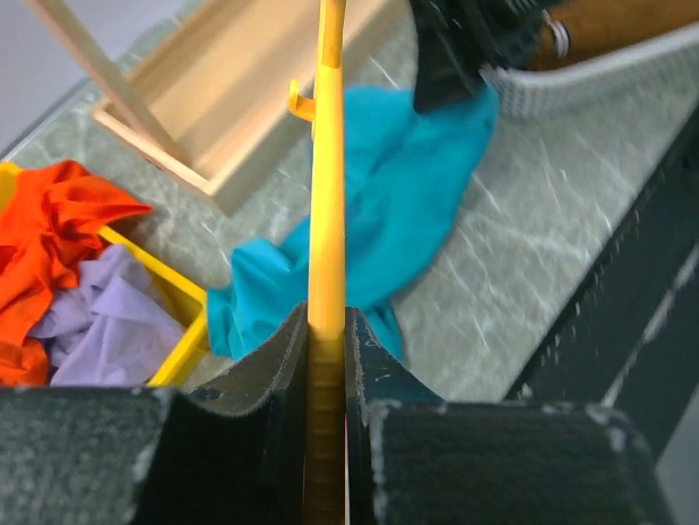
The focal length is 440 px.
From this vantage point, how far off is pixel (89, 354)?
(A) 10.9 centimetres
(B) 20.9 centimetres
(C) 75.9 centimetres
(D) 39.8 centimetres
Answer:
D
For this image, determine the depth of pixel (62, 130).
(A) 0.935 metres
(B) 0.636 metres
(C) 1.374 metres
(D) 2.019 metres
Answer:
B
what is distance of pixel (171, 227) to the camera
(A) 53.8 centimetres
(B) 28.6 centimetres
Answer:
A
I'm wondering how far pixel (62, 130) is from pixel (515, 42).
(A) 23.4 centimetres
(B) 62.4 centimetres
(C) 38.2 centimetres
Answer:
B
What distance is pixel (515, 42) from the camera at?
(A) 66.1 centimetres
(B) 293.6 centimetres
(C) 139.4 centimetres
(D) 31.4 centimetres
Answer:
D
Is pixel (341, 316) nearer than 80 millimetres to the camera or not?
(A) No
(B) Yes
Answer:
A
